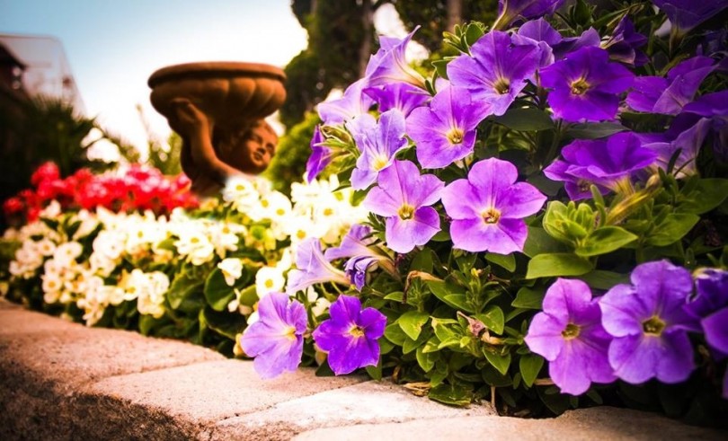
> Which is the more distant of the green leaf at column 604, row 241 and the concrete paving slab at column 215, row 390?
concrete paving slab
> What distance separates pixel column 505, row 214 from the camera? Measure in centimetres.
54.8
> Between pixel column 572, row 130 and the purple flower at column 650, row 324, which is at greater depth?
pixel column 572, row 130
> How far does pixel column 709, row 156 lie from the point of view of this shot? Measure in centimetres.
56.4
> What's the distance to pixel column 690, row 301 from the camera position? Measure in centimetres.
50.3
